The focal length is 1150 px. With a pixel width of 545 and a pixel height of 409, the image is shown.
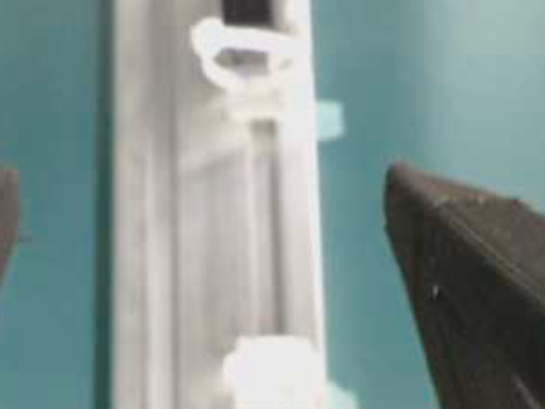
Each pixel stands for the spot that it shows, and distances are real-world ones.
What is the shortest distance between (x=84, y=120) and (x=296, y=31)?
7.4cm

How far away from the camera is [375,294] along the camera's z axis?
0.352 meters

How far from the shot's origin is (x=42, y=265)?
0.355 meters

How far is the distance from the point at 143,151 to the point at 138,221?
0.022 metres

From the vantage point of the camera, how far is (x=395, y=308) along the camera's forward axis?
0.351 meters

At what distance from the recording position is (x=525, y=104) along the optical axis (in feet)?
1.208

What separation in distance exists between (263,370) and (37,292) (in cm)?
8.1

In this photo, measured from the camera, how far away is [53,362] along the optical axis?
34.7 cm

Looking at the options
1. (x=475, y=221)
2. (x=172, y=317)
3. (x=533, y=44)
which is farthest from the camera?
(x=533, y=44)

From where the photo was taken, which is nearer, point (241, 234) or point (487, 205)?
point (487, 205)

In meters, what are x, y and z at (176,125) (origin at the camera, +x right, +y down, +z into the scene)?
(-0.029, -0.024, 0.344)

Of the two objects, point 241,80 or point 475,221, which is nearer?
point 475,221

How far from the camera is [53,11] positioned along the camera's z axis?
1.243 ft

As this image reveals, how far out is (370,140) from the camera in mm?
365

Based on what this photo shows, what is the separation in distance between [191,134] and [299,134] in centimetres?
3.2

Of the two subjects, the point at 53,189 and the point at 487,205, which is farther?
the point at 53,189

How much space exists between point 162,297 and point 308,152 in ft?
0.202

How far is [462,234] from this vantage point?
12.2 centimetres

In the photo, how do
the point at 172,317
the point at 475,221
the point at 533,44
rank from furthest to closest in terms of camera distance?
1. the point at 533,44
2. the point at 172,317
3. the point at 475,221

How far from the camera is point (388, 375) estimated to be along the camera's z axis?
345 millimetres

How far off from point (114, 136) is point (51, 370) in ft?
0.238

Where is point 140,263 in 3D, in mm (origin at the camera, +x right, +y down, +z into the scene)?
(-38, 17, 332)

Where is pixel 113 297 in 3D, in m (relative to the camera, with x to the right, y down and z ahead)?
(-0.045, 0.027, 0.330)
